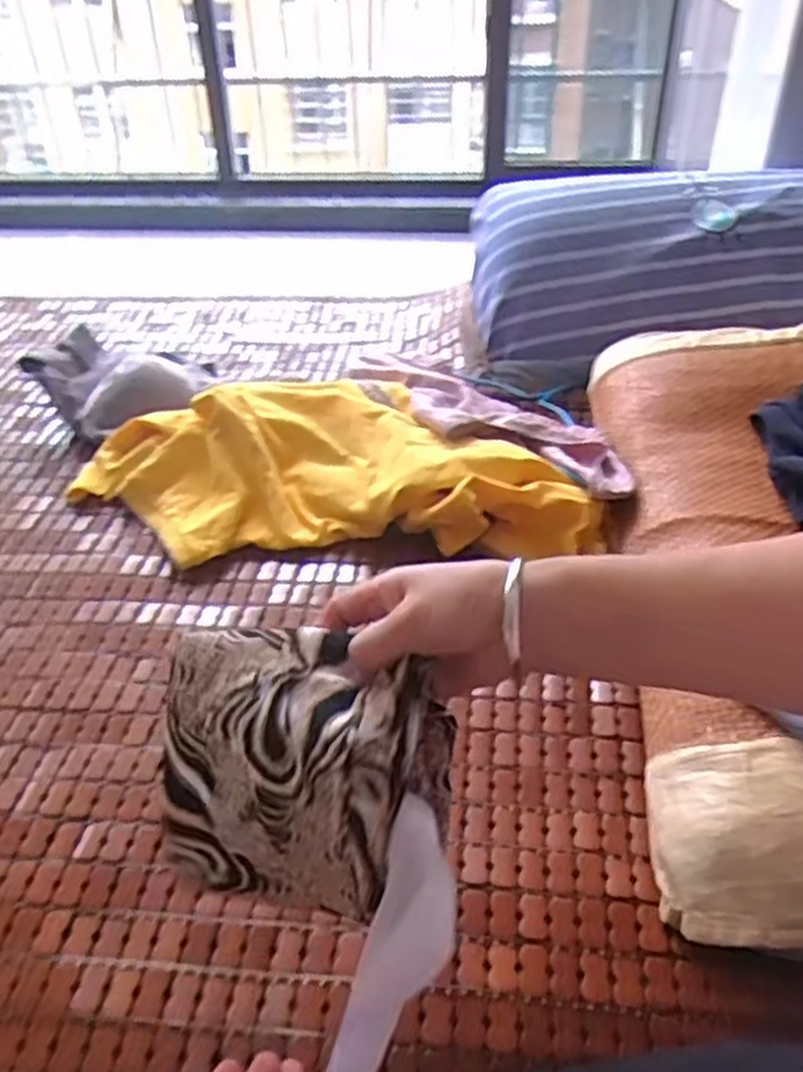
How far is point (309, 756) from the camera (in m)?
0.408
